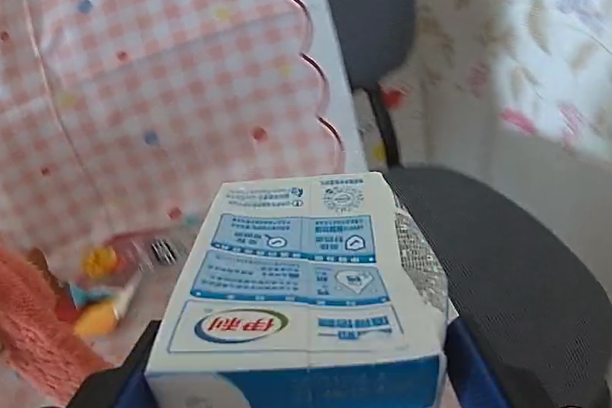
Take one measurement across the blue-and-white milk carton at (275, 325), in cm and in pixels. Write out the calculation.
True span: about 6.8 cm
Edge pixels: (158, 332), (446, 315)
Apparent span = sqrt((446 - 158)^2 + (332 - 315)^2) = 289 px
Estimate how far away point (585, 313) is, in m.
0.27
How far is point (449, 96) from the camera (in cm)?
77.2
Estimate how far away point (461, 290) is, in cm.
31.2
